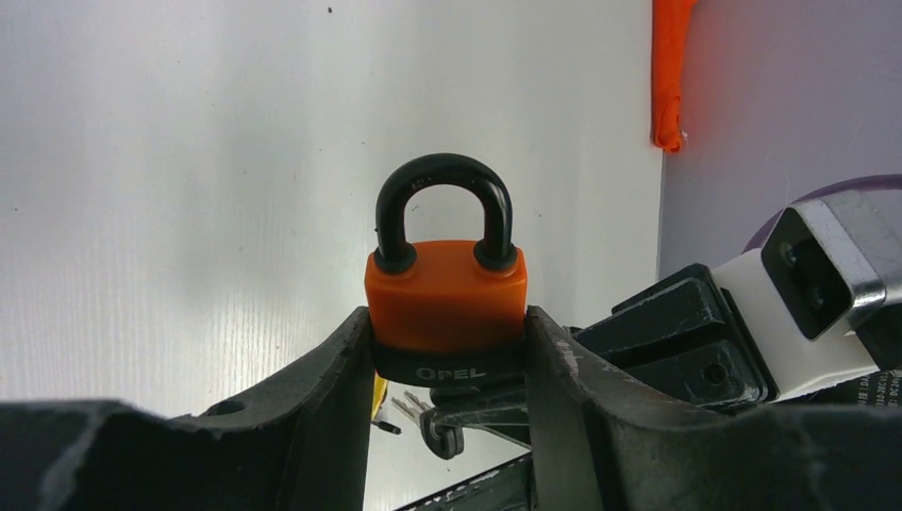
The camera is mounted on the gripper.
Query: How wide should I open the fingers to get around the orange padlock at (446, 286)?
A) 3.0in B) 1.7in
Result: B
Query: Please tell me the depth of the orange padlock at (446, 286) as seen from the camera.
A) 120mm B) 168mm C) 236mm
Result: A
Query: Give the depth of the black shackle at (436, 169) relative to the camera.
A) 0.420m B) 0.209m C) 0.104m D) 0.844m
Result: C
